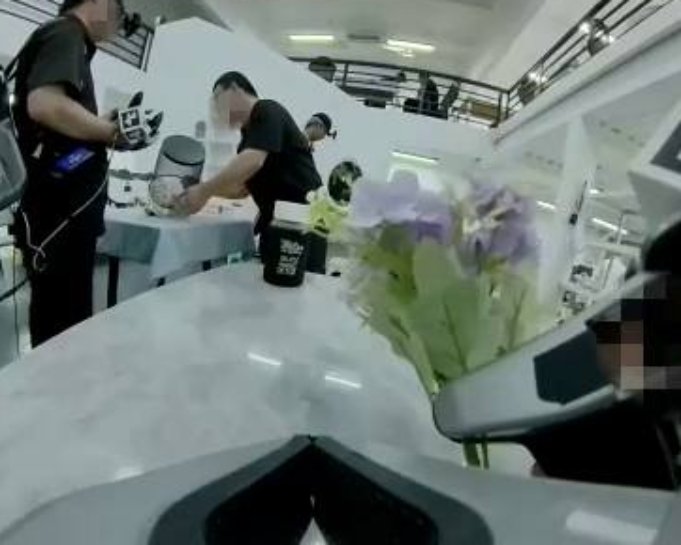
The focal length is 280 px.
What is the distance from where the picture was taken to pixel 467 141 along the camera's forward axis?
4757mm

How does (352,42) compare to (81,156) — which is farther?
(352,42)

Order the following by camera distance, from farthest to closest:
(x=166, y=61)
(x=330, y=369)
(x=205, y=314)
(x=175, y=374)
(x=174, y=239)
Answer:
(x=166, y=61)
(x=174, y=239)
(x=205, y=314)
(x=330, y=369)
(x=175, y=374)

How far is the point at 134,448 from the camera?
13.6 cm

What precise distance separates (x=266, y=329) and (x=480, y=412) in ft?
0.95

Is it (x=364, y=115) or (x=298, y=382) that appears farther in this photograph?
(x=364, y=115)

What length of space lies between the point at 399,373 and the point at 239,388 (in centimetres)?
17.6

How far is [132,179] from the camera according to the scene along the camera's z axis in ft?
9.61

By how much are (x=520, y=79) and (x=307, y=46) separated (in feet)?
17.03

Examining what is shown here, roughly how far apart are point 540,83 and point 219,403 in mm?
5443

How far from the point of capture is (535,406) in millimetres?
84

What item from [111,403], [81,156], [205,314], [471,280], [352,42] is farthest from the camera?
[352,42]

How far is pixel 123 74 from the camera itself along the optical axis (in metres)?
3.05

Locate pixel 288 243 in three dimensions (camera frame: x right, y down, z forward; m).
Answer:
(-0.093, -0.054, 0.510)

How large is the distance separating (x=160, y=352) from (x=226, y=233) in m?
1.20

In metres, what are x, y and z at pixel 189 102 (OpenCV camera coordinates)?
(-2.039, -2.424, 3.348)

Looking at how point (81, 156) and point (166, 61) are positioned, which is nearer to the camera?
point (81, 156)

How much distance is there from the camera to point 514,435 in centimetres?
9.5

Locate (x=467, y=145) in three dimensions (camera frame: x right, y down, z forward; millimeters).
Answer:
(2287, -2283, 4774)

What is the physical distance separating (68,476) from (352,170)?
3.78 metres

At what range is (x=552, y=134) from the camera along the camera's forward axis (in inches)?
117.63

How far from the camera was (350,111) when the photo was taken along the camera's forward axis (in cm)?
349.8

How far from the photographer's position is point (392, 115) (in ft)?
15.44
